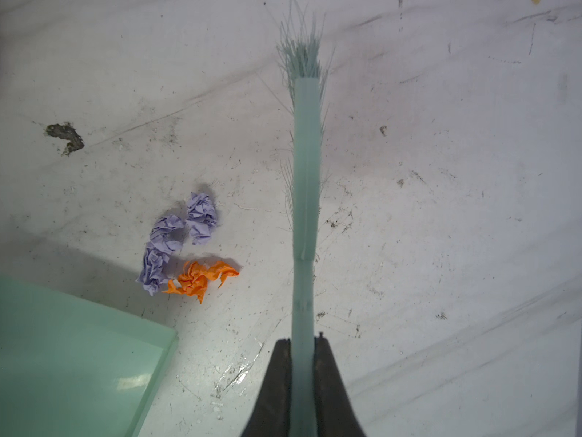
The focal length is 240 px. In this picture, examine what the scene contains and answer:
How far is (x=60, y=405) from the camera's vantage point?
214mm

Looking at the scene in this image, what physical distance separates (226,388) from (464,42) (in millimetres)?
429

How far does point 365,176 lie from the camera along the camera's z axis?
0.26 m

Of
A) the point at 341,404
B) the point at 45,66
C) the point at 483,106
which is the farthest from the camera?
the point at 483,106

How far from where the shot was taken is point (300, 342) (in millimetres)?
84

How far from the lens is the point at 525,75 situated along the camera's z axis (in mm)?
277

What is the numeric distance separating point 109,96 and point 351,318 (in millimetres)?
307

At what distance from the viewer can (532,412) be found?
28.4 cm

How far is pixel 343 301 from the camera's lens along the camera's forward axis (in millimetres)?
256

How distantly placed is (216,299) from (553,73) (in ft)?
1.50

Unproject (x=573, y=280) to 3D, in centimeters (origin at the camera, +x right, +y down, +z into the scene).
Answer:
(34.5, 7.1, 28.8)

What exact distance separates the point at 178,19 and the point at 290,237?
0.732ft

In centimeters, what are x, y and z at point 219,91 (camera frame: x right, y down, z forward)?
(-6.9, -11.6, 23.8)

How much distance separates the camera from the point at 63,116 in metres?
0.22

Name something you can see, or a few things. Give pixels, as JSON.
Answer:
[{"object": "brush", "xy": [306, 170]}]

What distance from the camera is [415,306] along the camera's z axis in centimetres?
26.5

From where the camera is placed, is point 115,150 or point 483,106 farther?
point 483,106
